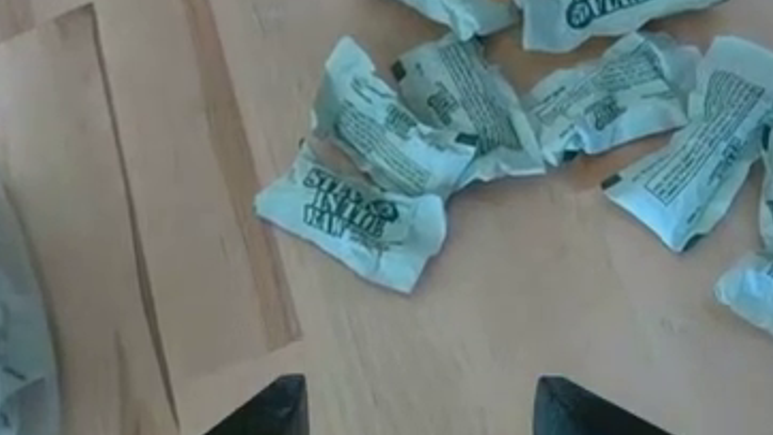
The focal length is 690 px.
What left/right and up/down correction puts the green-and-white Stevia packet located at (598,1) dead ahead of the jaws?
5.9 cm to the right, then 6.6 cm up
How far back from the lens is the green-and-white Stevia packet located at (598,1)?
Roughly 20.1 cm
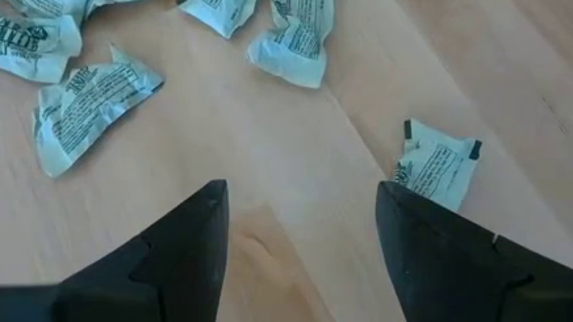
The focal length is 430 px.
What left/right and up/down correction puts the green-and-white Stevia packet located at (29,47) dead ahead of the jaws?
10.6 cm to the left, then 2.7 cm up
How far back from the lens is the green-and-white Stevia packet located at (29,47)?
Roughly 17.1 cm
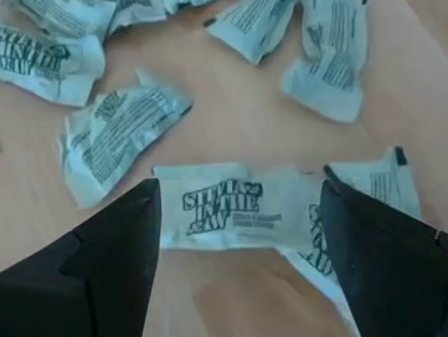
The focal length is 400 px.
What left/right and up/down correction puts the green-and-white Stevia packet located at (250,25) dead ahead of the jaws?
0.7 cm to the right, then 3.9 cm up
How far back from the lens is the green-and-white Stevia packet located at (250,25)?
Roughly 15.8 cm
